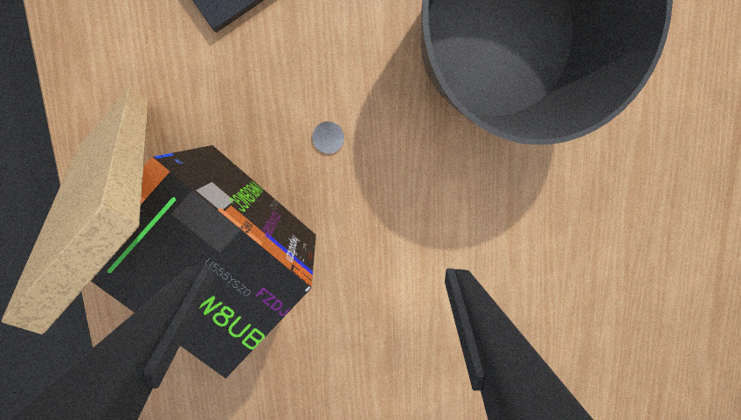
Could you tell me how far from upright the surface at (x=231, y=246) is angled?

approximately 90 deg

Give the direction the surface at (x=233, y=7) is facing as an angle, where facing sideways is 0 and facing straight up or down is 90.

approximately 89 deg

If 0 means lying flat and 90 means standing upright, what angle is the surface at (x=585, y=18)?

approximately 77 deg

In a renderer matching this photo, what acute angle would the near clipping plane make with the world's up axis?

approximately 77 deg

